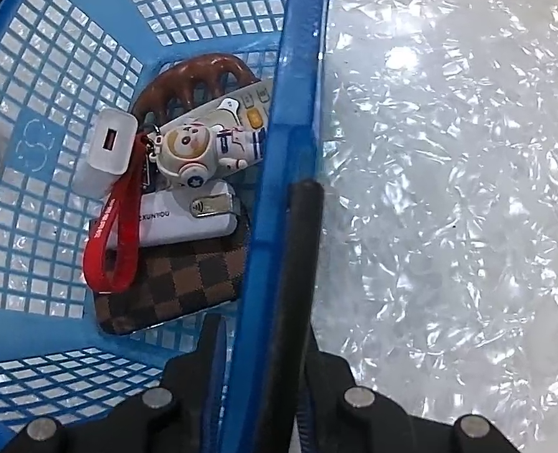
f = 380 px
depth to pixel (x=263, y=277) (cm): 9.0
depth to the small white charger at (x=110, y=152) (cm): 19.9
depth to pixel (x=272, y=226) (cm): 9.2
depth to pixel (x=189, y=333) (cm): 22.9
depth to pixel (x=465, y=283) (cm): 20.5
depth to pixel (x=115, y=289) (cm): 21.2
